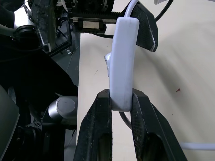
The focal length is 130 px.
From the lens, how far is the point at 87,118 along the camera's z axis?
0.067 m

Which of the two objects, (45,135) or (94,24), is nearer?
(94,24)

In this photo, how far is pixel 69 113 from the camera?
414mm

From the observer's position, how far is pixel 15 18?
0.902 feet

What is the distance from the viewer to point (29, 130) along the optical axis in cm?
30.3

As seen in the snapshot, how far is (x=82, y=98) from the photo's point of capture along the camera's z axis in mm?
249

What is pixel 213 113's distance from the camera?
0.146 metres

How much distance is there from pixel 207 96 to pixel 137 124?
13.6 cm

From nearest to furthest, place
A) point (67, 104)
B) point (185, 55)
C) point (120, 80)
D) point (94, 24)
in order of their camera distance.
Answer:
point (120, 80) → point (94, 24) → point (185, 55) → point (67, 104)

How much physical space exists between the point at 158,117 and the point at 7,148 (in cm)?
27.6

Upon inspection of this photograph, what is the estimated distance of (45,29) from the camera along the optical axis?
91 mm

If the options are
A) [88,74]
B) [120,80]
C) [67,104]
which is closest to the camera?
[120,80]

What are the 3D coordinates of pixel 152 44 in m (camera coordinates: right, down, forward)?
(0.035, -0.027, 0.098)

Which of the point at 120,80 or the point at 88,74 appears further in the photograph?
the point at 88,74

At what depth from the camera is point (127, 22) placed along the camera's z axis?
0.083 meters

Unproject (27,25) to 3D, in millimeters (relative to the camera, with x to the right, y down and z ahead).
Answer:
(-164, -117, 275)

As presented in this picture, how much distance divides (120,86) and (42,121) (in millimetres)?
360

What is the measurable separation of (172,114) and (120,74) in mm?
121

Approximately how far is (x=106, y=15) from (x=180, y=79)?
131 mm

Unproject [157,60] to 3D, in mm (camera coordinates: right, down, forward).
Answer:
(85, -33, 217)

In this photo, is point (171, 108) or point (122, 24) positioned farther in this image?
point (171, 108)

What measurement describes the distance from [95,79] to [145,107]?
7.57 inches

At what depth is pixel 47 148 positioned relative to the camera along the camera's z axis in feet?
1.055
